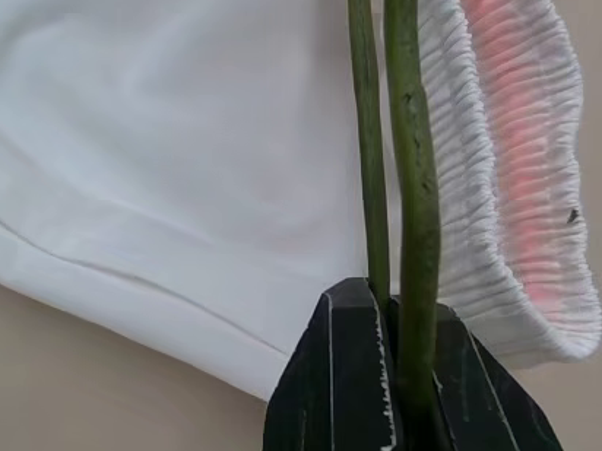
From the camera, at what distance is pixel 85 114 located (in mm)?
192

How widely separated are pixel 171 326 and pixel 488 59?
0.106 metres

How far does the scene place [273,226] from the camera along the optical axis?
7.26 inches

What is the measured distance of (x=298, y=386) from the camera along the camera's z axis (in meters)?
0.065

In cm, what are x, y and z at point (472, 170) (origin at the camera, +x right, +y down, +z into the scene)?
(3.2, -1.0, 10.6)

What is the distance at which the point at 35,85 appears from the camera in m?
0.194

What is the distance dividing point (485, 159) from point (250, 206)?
0.095 m

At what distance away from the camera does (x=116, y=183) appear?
18.2cm

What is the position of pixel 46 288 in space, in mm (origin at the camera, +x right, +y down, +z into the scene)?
(-69, 17, 158)

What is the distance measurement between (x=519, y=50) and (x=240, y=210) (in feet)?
0.313

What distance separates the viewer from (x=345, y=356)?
67mm

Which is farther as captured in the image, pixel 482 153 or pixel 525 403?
pixel 482 153

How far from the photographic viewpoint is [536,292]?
11.3 centimetres

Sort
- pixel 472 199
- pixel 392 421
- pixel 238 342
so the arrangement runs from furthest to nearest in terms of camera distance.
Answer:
1. pixel 238 342
2. pixel 472 199
3. pixel 392 421

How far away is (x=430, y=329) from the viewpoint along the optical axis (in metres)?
0.067

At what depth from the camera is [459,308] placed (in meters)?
0.100

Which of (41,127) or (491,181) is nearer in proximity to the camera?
(491,181)

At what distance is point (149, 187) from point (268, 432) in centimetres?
13.5

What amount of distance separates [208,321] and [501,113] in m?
0.095

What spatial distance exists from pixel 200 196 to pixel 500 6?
4.04 inches

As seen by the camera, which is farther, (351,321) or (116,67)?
(116,67)

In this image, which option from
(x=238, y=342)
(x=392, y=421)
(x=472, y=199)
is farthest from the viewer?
(x=238, y=342)

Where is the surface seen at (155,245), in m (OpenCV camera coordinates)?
(-0.043, 0.006, 0.174)
